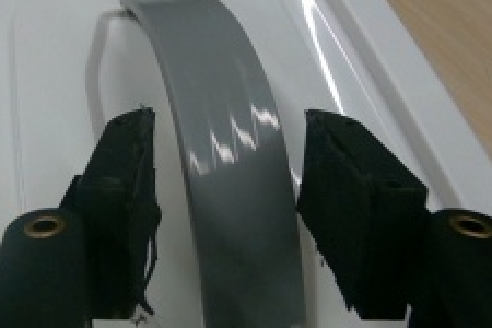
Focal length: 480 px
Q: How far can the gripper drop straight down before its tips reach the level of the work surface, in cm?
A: The tips are 16.3 centimeters up.
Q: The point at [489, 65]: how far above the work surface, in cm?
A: Its height is 0.0 centimeters.
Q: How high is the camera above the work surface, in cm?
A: It's 26.3 centimeters up.
